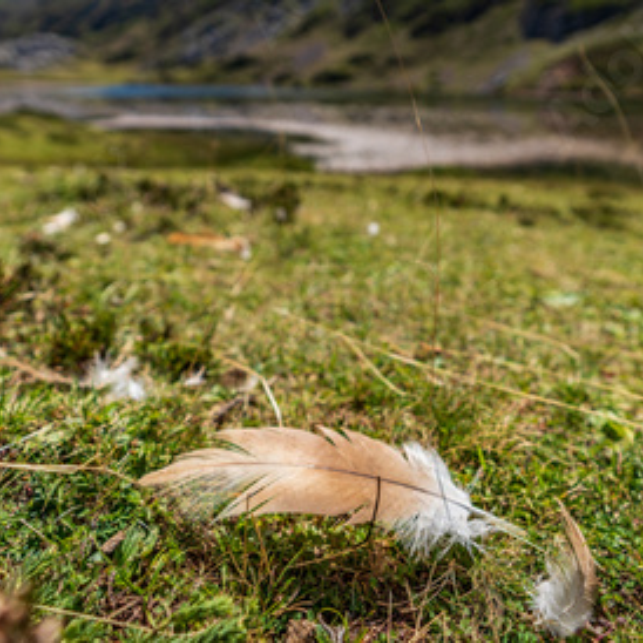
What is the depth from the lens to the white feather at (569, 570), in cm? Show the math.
Edge pixels: (573, 518), (539, 626)
Actual span across the line of sight ~ 4.0 cm
Apparent span = sqrt((573 - 539)**2 + (626 - 518)**2) = 113 px
Focal length ~ 650 px
Depth = focal length * actual span / apparent span = 650 * 4.0 / 113 = 23.0 cm
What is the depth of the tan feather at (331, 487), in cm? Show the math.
Edge pixels: (145, 475), (522, 534)
Actual span across the line of sight ~ 14.2 cm
Apparent span = sqrt((522 - 145)**2 + (534 - 475)**2) = 382 px
Depth = focal length * actual span / apparent span = 650 * 14.2 / 382 = 24.2 cm
